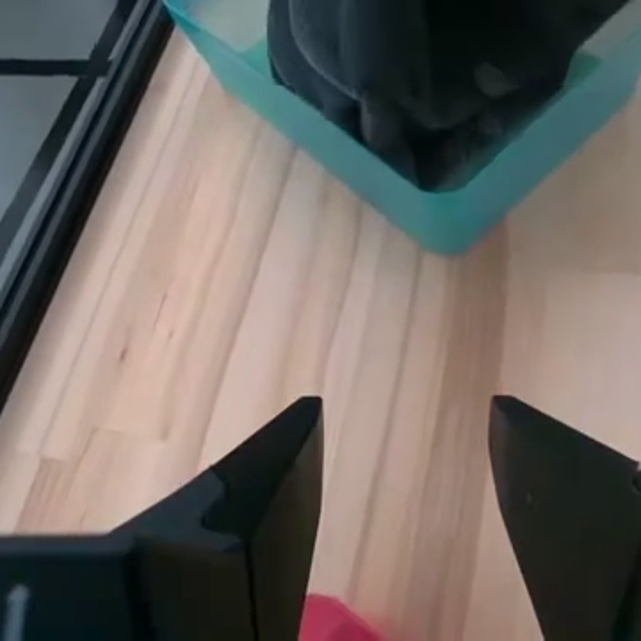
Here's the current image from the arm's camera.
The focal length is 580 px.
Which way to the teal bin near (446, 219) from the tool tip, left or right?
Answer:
right
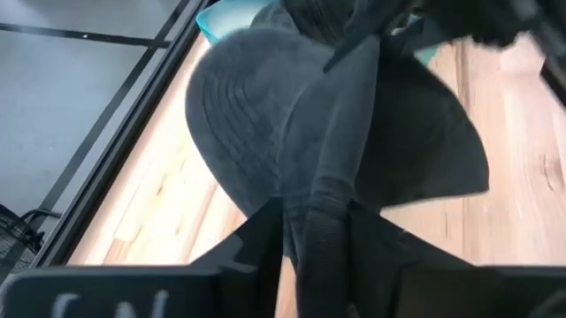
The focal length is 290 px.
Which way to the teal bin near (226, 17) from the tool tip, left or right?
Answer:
left
